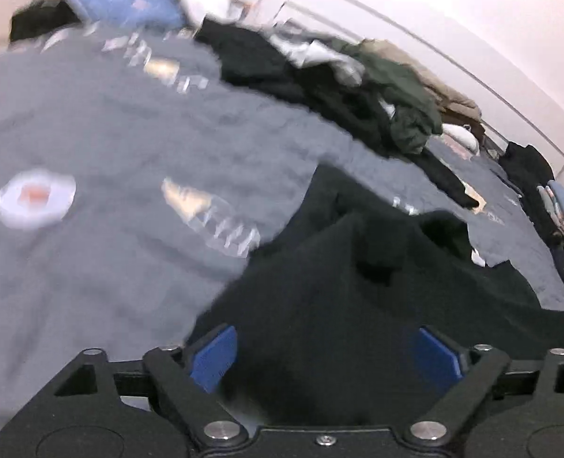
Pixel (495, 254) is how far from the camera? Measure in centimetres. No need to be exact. It's roughly 58 centimetres from the lens.
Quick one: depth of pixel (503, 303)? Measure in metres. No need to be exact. 0.40 metres from the camera.
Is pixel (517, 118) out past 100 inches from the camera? no
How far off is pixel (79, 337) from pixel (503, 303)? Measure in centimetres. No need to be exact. Close to 47 centimetres.
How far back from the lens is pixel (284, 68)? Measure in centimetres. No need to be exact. Maybe 71 centimetres.
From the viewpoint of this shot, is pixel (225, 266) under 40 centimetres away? yes
